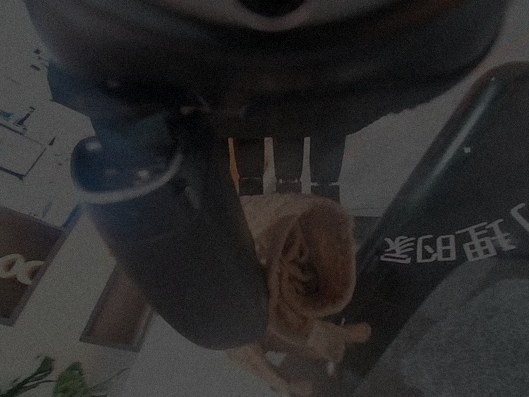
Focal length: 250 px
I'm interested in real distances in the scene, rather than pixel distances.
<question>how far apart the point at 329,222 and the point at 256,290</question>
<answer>39 millimeters</answer>
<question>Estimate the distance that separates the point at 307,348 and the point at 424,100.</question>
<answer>101 millimeters</answer>
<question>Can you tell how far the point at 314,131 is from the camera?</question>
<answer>71 millimeters</answer>
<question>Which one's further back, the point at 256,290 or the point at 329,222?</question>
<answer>the point at 329,222</answer>
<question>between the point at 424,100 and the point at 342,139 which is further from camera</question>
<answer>the point at 342,139</answer>
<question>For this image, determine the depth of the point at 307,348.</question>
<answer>108 millimeters</answer>
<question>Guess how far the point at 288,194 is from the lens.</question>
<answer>94 millimeters</answer>
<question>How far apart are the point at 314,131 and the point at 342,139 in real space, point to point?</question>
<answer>37 millimeters</answer>
